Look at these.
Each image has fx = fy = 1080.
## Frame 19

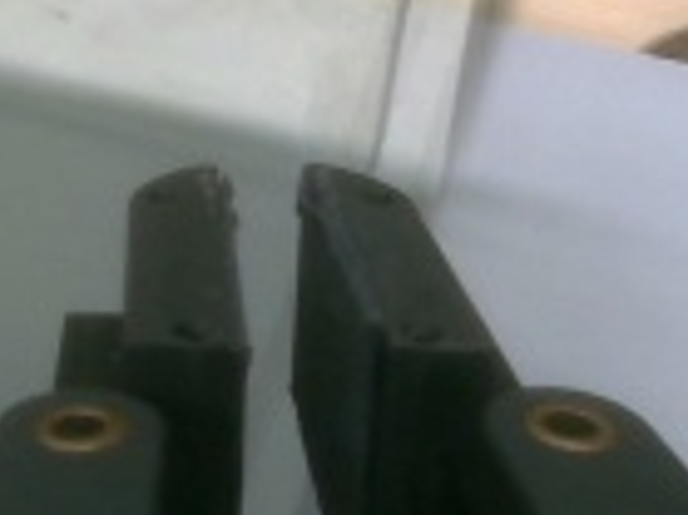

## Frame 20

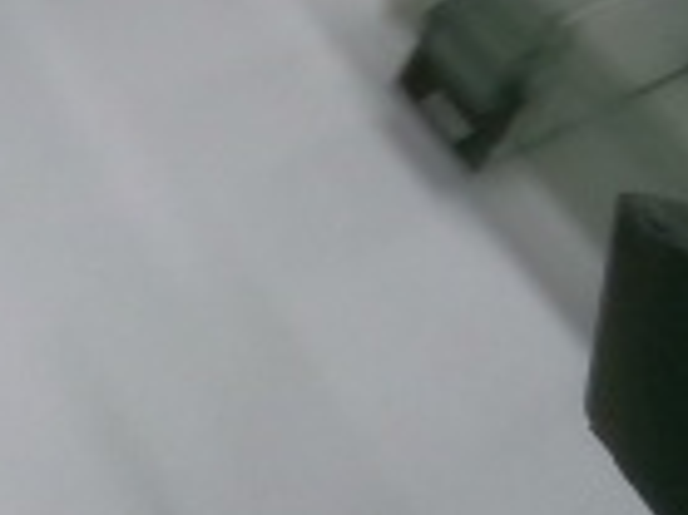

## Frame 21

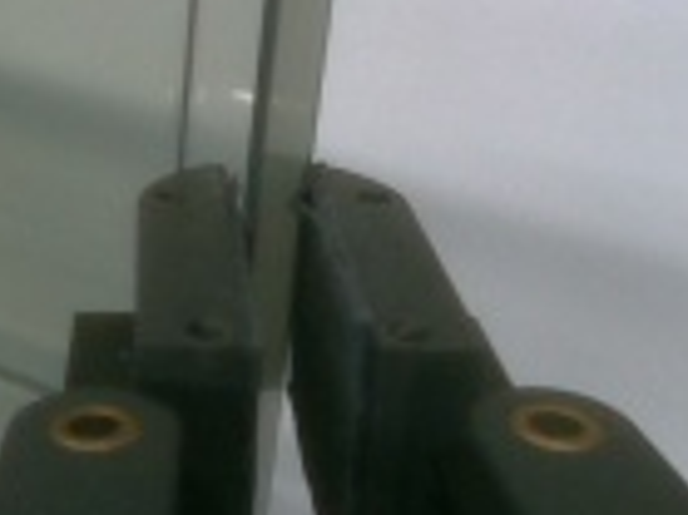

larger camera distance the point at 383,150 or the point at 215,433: point at 383,150
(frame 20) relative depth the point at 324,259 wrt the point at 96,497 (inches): 1.2
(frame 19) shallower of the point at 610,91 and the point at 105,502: point at 105,502
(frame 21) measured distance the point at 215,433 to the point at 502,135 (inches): 4.3
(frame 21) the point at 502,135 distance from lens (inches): 7.0
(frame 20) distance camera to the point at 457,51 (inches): 8.5
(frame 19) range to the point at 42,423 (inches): 2.7
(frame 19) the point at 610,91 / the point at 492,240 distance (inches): 1.8
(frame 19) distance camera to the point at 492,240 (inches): 8.1
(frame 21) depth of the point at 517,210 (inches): 6.8
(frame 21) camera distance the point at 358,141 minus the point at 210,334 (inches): 3.9
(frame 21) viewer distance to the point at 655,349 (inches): 6.3
